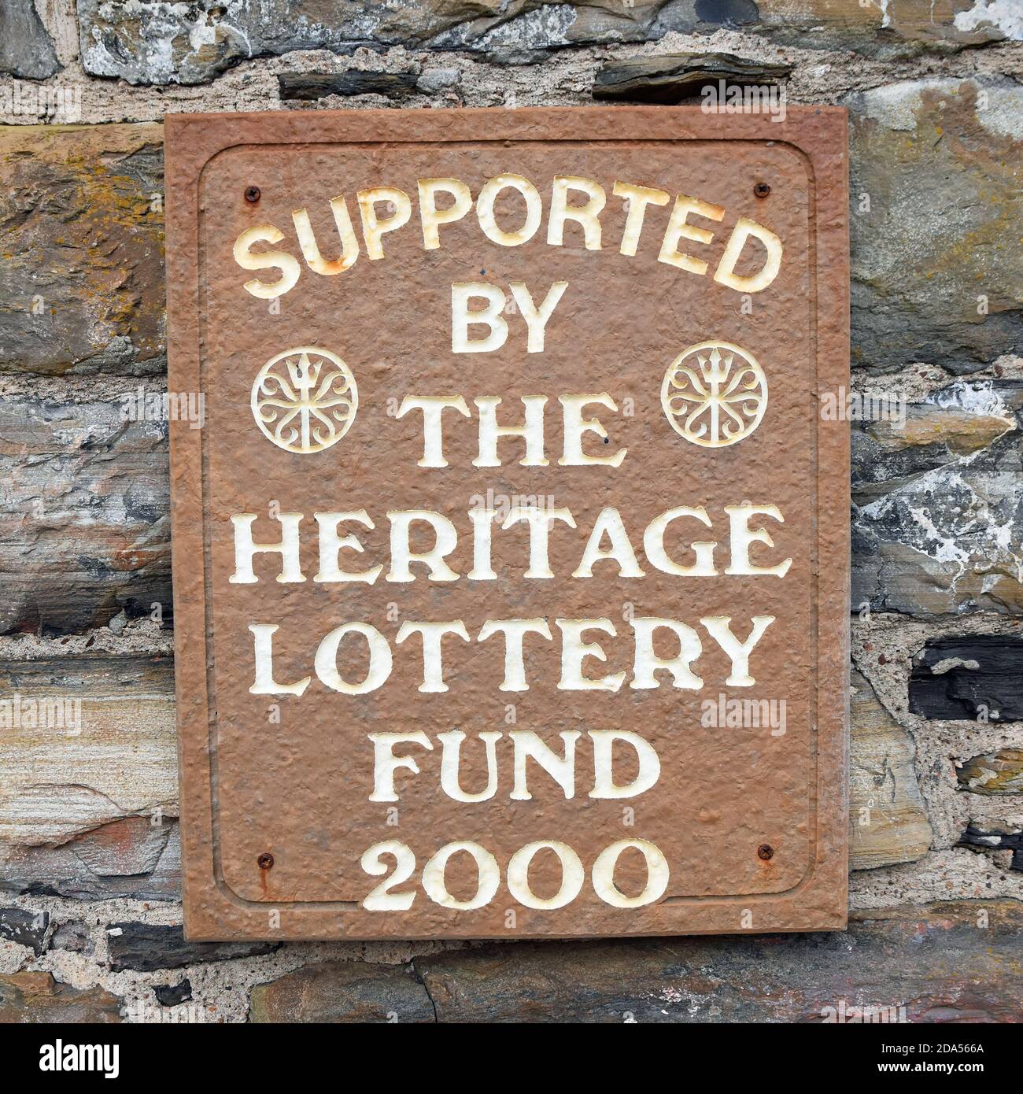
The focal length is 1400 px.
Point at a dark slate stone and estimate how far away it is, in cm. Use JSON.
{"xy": [681, 75], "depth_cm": 73.0}
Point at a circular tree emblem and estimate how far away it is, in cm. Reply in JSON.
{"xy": [304, 400], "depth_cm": 71.8}
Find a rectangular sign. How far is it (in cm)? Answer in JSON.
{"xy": [507, 521], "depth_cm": 72.3}
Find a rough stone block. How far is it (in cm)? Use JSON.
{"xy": [882, 788], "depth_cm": 75.7}
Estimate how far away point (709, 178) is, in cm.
71.9
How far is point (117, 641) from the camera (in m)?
0.760
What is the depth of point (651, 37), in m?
0.735
